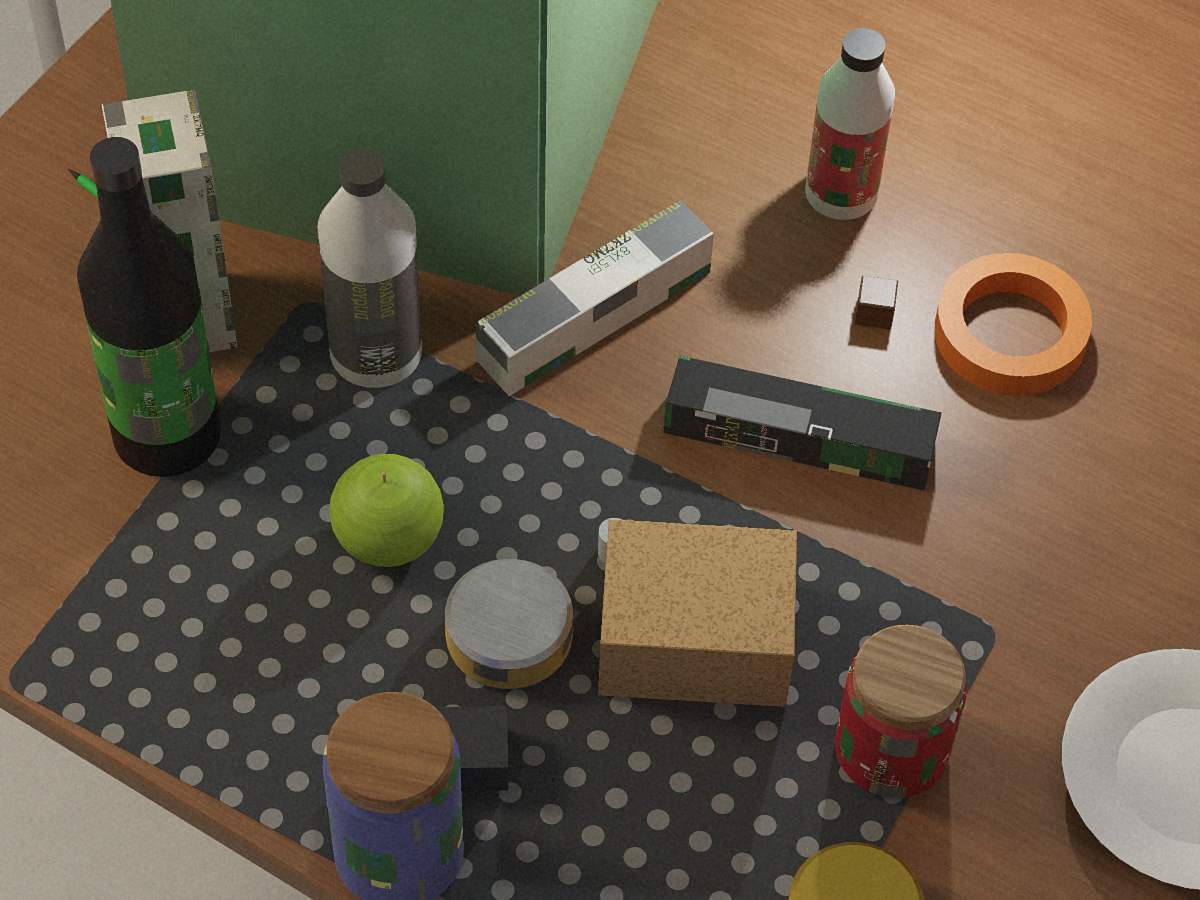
**Question:** Give the depth of the point at (1044, 395) relative to the camera. Answer in feet. Round it. Format: JSON
**Answer:** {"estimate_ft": 6}

**Question:** Please give distance of the cube @ (876, 302) from the bottle @ (146, 325). Answer in feet. Round it. Format: JSON
**Answer:** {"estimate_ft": 2}

**Question:** How far back from the lens is the cube @ (876, 302)? Answer in feet. Round it. Format: JSON
**Answer:** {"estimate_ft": 7}

**Question:** From the camera's point of view, which is nearer: the point at (41, 22) or the point at (1089, 745)? Format: JSON
**Answer:** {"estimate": "point at (1089, 745)"}

**Question:** Work out how far the jar @ (901, 711) is from the camera's viewpoint. Answer in feet. Round it. Format: JSON
**Answer:** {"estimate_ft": 6}

**Question:** Depth to the bottle @ (146, 325), please. Answer in feet. Round it. Format: JSON
**Answer:** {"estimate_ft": 6}

